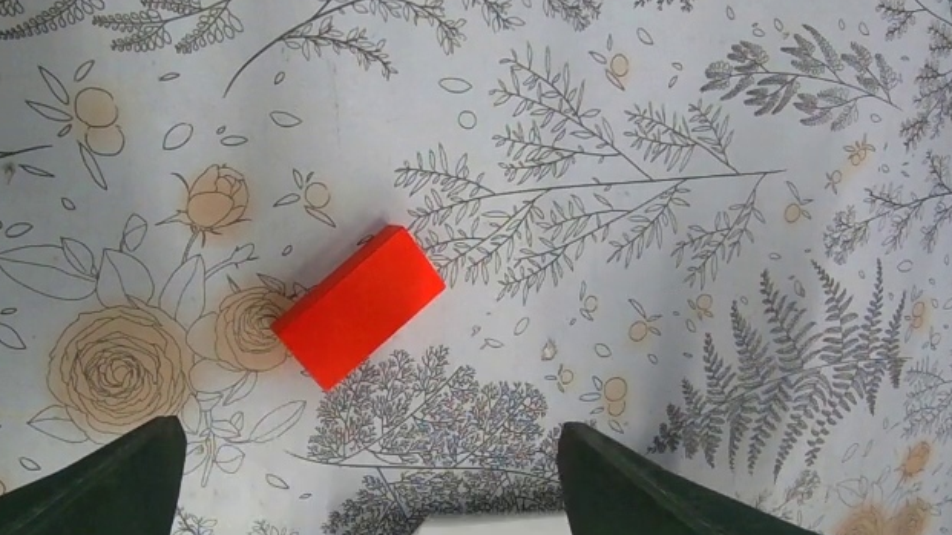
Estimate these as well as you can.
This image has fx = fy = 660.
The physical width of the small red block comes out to 26 millimetres.
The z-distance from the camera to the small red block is 196 millimetres.
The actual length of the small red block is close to 49 millimetres.
